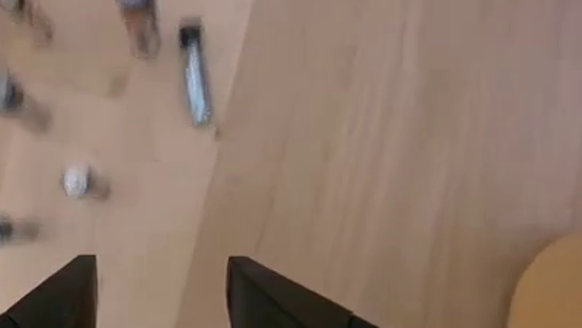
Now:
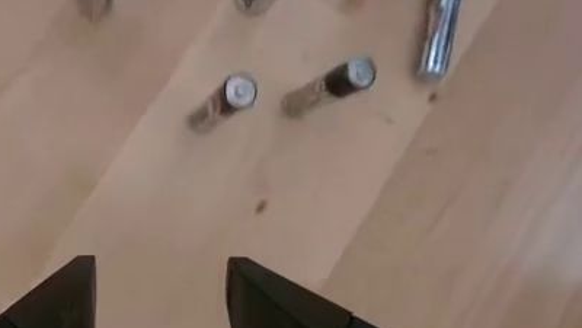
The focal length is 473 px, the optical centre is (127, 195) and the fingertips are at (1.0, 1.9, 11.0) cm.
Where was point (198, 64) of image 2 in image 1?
[16, 188]
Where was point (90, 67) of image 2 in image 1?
out of view
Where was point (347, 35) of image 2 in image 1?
[125, 114]
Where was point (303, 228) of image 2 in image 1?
[143, 287]
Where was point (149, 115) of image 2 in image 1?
out of view
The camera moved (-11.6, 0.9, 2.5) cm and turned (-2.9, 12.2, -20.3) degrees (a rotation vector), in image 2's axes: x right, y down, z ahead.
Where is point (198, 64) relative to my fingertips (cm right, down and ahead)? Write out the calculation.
Match in image 1: (16, 188)
Lens distortion: small
Without the rotation = (16, 188) rotated by (2.9, -12.2, 20.3) degrees = (-81, 103)
Parallax in x = -81 − 198 = -279 px
Pixels from centre = -81 − 127 = -208 px
Depth = (focal length × move right − pixels from centre × move ahead) / parallax = (473 × (-11.6) − (-208) × 2.5) / (-279) = (-5486.8 − (-520)) / (-279) = -4966.8 / (-279) = 17.8 cm
Right of the camera = (x − centre x) × depth / focal length = (198 − 127) × 17.8 / 473 = 2.7 cm
Down from the camera = (y − centre y) × depth / focal length = (64 − 195) × 17.8 / 473 = -4.9 cm
Offset = (right, down, depth) − fingertips = (2.7, -4.9, 17.8) − (1.0, 1.9, 11.0) = (1.7, -6.8, 6.8) cm
Between the fingers? no
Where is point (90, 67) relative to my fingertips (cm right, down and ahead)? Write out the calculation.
Match in image 1: out of view, so can't triangulate
Depth ≈ 17.2 cm
Right of the camera = (x − centre x) × depth / focal length = (90 − 127) × 17.2 / 473 = -1.3 cm
Down from the camera = (y − centre y) × depth / focal length = (67 − 195) × 17.2 / 473 = -4.7 cm
Offset = (right, down, depth) − fingertips = (-1.3, -4.7, 17.2) − (1.0, 1.9, 11.0) = (-2.3, -6.6, 6.2) cm
Between the fingers? no
